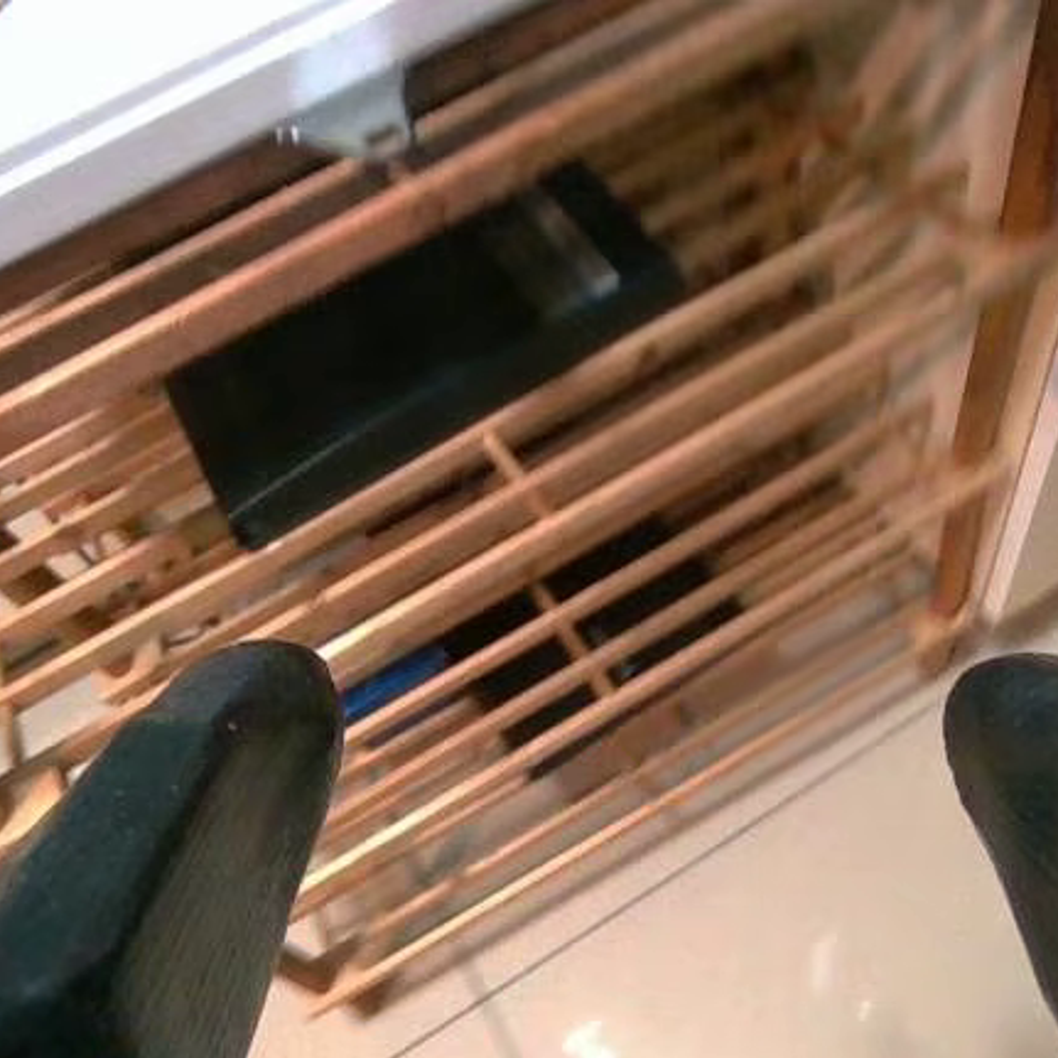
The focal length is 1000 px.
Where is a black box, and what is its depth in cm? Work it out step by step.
Position in the image: (403, 344)
Opposite edges: (202, 469), (635, 217)
Span in pixels = sqrt((635 - 202)**2 + (469 - 217)**2) = 501 px
Physical span ~ 24.2 cm
Depth = focal length * physical span / span in pixels = 1000 * 24.2 / 501 = 48.3 cm
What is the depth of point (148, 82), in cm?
28.9
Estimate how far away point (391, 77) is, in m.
0.312
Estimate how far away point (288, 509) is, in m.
0.458
